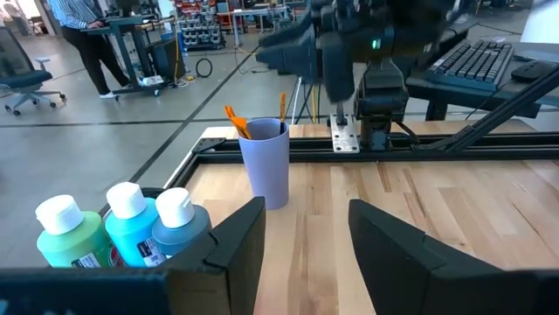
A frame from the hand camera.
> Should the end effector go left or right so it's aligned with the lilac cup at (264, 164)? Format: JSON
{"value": "left"}
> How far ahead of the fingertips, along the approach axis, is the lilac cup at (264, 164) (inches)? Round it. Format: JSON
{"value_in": 11}
